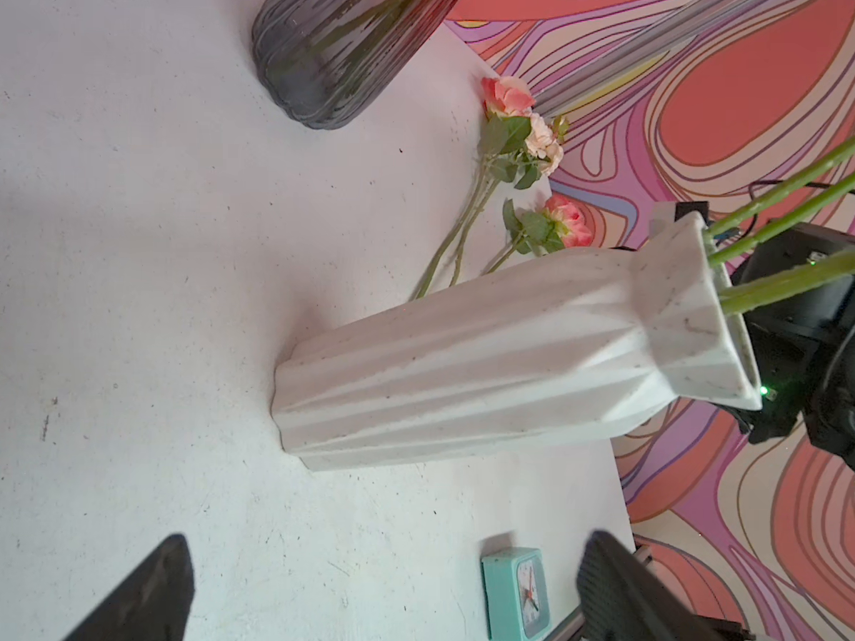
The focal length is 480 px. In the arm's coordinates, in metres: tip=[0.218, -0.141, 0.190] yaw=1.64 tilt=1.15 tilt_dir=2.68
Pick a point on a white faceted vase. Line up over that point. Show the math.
White faceted vase: pixel (498, 359)
Going straight down, the gripper lands at: (60, 551)
Gap right in the picture: about 0.098 m
Gap up in the picture: about 0.067 m
Picture right, in the arm's axes = (cos(yaw), sin(yaw)) = (cos(1.64), sin(1.64)) = (-0.069, 0.998)
Picture up, in the arm's axes = (-sin(yaw), cos(yaw)) = (-0.998, -0.069)
Move = gap right * picture right + gap up * picture up = 0.098 * (-0.069, 0.998) + 0.067 * (-0.998, -0.069) = (-0.074, 0.093) m
New position = tip + move = (0.218, -0.141) + (-0.074, 0.093) = (0.144, -0.048) m
Distance to move = sqrt((-0.074)^2 + 0.093^2) = 0.119 m
Lined up to begin with (within 0.02 m)? 0.119 >= 0.02, so no
